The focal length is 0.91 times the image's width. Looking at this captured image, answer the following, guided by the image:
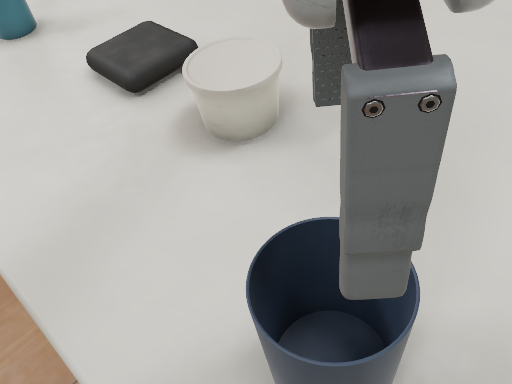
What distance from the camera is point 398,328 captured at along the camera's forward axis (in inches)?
12.40

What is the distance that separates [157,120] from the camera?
605mm

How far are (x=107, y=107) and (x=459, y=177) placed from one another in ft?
1.485

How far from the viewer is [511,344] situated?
13.99 inches

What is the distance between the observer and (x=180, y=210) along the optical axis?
492 mm

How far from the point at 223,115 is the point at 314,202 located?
145 mm

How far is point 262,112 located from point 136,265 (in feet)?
0.718

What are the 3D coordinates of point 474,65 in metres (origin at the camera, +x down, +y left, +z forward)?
(-0.163, -0.282, 0.604)

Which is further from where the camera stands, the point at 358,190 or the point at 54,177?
the point at 54,177

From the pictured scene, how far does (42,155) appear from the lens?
58.4cm

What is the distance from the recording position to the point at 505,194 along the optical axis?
0.454 meters

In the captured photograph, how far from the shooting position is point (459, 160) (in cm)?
49.2

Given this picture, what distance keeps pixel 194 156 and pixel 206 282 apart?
0.176 metres

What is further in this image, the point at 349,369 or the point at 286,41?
the point at 286,41

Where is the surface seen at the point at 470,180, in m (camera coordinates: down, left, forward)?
(-0.012, -0.216, 0.472)

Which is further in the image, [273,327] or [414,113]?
[273,327]

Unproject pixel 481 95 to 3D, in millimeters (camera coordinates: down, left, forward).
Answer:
(-116, -270, 561)

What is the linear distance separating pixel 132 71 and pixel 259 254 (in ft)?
1.404

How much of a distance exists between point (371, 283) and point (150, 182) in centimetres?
40.4

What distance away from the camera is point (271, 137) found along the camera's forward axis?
1.820ft

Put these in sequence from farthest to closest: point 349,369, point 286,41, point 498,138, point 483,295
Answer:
point 286,41 → point 498,138 → point 483,295 → point 349,369

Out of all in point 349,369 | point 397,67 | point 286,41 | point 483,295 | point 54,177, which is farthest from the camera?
point 286,41

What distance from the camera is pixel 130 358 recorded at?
0.385 m
